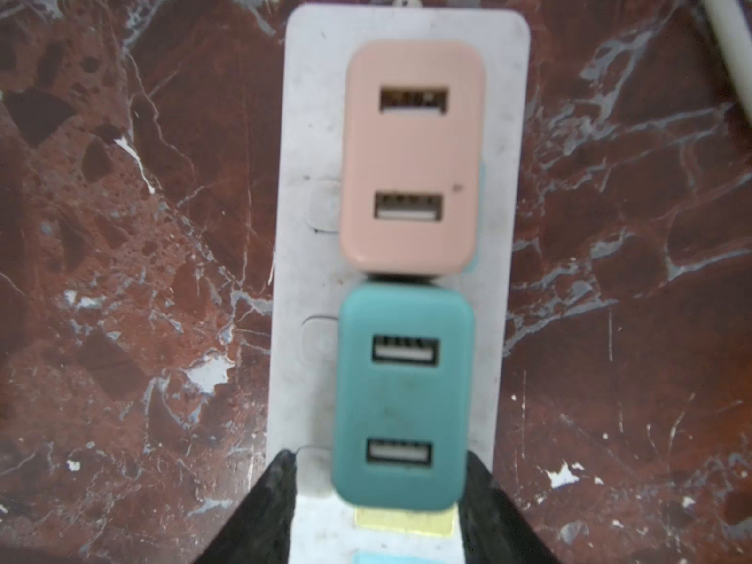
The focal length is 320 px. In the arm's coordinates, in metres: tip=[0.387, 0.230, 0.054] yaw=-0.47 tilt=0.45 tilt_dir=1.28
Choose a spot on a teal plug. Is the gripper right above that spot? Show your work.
Teal plug: at (403, 395)
Where the gripper would land: (376, 406)
Error right in the image ≈ 0.010 m
Error up in the image ≈ 0.032 m
Image right, in the arm's axes = (cos(yaw), sin(yaw)) = (cos(-0.47), sin(-0.47)) = (0.892, -0.453)
Image up, in the arm's axes = (-sin(yaw), cos(yaw)) = (0.453, 0.892)
Move = error right × image right + error up × image up = 0.010 × (0.892, -0.453) + 0.032 × (0.453, 0.892) = (0.023, 0.024) m
Goal = tip + move = (0.387, 0.230) + (0.023, 0.024) = (0.410, 0.254) m
Distance to move = √(0.023² + 0.024²) = 0.033 m
Lined up (within 0.02 m)? 0.033 ≥ 0.02, so no
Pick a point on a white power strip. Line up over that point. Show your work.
White power strip: at (304, 146)
Where the gripper would land: (376, 406)
Error right in the image ≈ -0.021 m
Error up in the image ≈ 0.092 m
Image right, in the arm's axes = (cos(yaw), sin(yaw)) = (cos(-0.47), sin(-0.47)) = (0.892, -0.453)
Image up, in the arm's axes = (-sin(yaw), cos(yaw)) = (0.453, 0.892)
Move = error right × image right + error up × image up = -0.021 × (0.892, -0.453) + 0.092 × (0.453, 0.892) = (0.023, 0.092) m
Goal = tip + move = (0.387, 0.230) + (0.023, 0.092) = (0.410, 0.322) m
Distance to move = √(0.023² + 0.092²) = 0.095 m
Lined up to begin with (within 0.02 m)? 0.095 ≥ 0.02, so no
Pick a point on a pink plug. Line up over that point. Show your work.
Pink plug: at (413, 156)
Where the gripper would land: (376, 406)
Error right in the image ≈ 0.011 m
Error up in the image ≈ 0.073 m
Image right, in the arm's axes = (cos(yaw), sin(yaw)) = (cos(-0.47), sin(-0.47)) = (0.892, -0.453)
Image up, in the arm's axes = (-sin(yaw), cos(yaw)) = (0.453, 0.892)
Move = error right × image right + error up × image up = 0.011 × (0.892, -0.453) + 0.073 × (0.453, 0.892) = (0.043, 0.060) m
Goal = tip + move = (0.387, 0.230) + (0.043, 0.060) = (0.430, 0.290) m
Distance to move = √(0.043² + 0.060²) = 0.074 m
Lined up to begin with (within 0.02 m)? 0.074 ≥ 0.02, so no
